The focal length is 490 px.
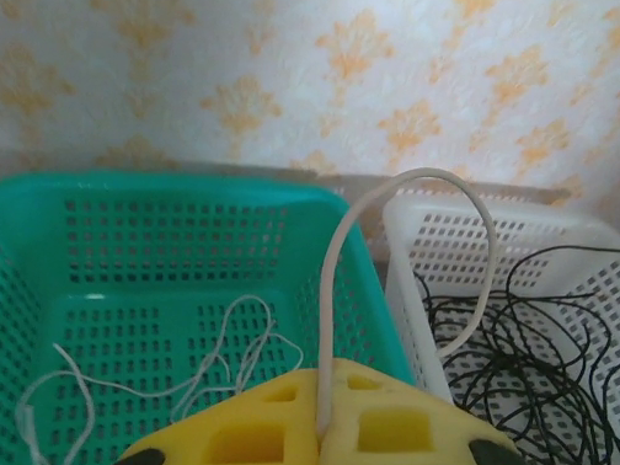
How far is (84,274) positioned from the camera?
0.39 metres

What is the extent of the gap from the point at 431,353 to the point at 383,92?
0.20 meters

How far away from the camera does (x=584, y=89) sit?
0.40m

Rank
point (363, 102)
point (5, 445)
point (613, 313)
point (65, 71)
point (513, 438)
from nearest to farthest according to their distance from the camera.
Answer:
point (5, 445)
point (65, 71)
point (363, 102)
point (513, 438)
point (613, 313)

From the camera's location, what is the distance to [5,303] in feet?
1.01

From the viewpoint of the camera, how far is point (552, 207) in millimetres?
481

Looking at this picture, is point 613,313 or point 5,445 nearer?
point 5,445

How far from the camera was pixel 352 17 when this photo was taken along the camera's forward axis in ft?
1.04

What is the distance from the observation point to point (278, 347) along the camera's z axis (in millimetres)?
407

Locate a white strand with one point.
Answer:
[326,319]

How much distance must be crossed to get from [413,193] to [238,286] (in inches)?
6.96

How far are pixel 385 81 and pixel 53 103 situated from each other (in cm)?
23.6

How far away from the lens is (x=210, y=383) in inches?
14.73

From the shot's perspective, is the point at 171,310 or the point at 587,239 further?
the point at 587,239

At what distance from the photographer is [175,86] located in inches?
13.16

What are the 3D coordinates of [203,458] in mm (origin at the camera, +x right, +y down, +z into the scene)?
(-13, 28, 63)

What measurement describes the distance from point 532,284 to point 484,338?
10.0 centimetres

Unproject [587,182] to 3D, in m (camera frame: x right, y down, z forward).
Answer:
(0.298, -0.053, 0.506)
